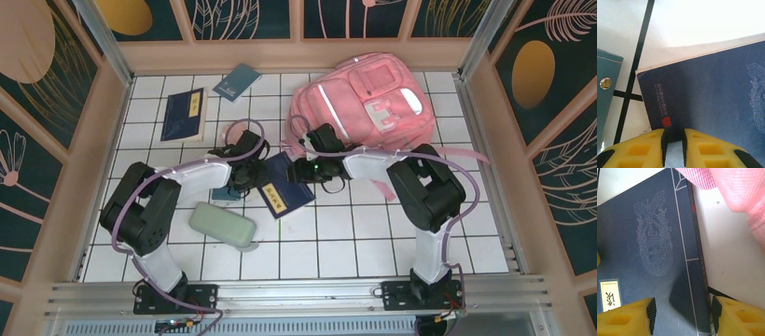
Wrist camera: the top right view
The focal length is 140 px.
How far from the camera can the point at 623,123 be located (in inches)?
3.58

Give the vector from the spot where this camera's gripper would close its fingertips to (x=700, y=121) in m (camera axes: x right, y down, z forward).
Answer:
(0.019, -0.008, 0.006)

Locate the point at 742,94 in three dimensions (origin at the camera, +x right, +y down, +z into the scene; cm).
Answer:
(4.6, 0.8, 10.8)

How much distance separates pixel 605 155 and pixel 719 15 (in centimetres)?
11.0

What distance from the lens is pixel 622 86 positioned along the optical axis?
0.088 m

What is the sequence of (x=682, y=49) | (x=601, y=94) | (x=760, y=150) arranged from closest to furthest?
1. (x=601, y=94)
2. (x=682, y=49)
3. (x=760, y=150)

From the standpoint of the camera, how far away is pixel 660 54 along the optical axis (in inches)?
3.65

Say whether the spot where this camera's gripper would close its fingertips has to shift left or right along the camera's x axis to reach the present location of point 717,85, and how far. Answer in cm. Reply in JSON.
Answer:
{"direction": "right", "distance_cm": 3.1}

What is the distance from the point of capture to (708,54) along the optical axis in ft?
0.311

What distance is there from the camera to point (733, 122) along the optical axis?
0.109 meters

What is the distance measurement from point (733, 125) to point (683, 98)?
0.156 ft

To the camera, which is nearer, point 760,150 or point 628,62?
point 628,62

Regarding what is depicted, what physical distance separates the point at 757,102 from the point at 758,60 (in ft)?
0.110

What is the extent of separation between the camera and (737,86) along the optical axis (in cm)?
10.5

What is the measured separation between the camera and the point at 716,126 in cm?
10.5

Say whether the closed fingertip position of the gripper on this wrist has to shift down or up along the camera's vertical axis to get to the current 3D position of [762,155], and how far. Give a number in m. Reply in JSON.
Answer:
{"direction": "down", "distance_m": 0.029}

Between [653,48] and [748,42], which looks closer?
[653,48]

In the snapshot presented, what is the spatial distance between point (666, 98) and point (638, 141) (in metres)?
0.030

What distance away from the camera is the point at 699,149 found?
0.067 m

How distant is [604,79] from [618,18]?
0.039m

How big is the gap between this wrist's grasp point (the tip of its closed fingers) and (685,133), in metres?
0.014

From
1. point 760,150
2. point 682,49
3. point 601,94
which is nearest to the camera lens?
point 601,94

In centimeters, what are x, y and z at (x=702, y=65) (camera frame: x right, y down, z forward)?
(1.5, -1.2, 9.4)

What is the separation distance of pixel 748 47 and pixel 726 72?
0.025 metres

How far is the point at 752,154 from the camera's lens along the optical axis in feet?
0.397

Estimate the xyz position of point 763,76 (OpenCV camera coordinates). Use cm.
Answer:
(6.4, -0.6, 11.1)

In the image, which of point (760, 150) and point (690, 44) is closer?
point (690, 44)
